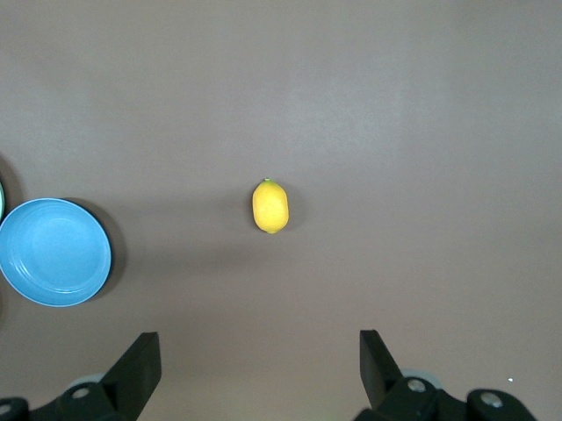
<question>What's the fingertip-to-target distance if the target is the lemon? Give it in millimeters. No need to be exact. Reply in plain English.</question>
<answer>The gap is 389 mm.</answer>
